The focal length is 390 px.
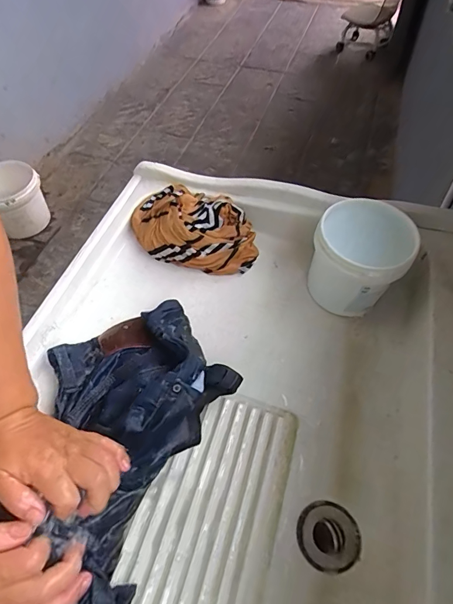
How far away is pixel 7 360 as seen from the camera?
0.362 m

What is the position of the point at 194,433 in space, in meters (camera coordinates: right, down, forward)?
(-0.033, 0.137, 0.403)

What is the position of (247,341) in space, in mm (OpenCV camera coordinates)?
(29, 55, 540)

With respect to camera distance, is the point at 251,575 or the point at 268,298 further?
the point at 268,298

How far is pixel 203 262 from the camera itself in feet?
1.872

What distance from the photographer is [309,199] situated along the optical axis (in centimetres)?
58.6

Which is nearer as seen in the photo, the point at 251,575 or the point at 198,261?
the point at 251,575

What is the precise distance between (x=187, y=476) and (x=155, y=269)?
0.969 ft

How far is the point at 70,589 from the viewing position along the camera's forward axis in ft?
1.051

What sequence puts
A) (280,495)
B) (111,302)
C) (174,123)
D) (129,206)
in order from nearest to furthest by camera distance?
(280,495) → (111,302) → (129,206) → (174,123)

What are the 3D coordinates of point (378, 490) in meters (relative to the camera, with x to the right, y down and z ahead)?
(0.172, 0.213, 0.437)

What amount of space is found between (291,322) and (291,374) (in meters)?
0.083

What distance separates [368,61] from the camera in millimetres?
2338

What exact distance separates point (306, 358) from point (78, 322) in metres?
0.308

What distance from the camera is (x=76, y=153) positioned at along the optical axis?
1978mm

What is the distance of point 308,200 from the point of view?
58.7 cm

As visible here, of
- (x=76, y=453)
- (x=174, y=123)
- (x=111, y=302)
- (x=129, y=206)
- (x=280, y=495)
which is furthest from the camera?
(x=174, y=123)

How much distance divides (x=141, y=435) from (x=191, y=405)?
0.057 m

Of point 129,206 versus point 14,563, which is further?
point 129,206

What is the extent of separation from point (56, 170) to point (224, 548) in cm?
190.3

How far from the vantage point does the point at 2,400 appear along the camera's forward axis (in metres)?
0.364

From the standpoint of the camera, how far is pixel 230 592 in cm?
38.0

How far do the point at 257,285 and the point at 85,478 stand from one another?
0.348m
